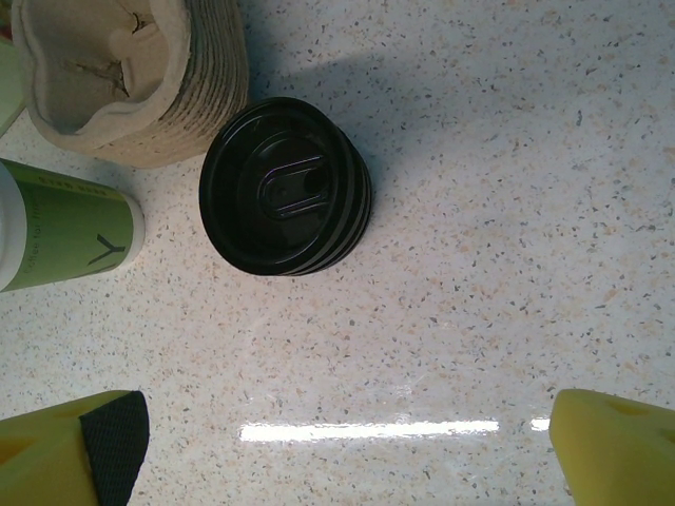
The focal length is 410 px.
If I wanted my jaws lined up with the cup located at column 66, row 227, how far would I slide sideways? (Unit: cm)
Best guess: 16.4 centimeters to the left.
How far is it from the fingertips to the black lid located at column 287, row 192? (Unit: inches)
I'd put it at 5.9 inches.
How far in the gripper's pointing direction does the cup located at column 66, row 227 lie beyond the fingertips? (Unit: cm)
The cup located at column 66, row 227: 15.7 centimeters.
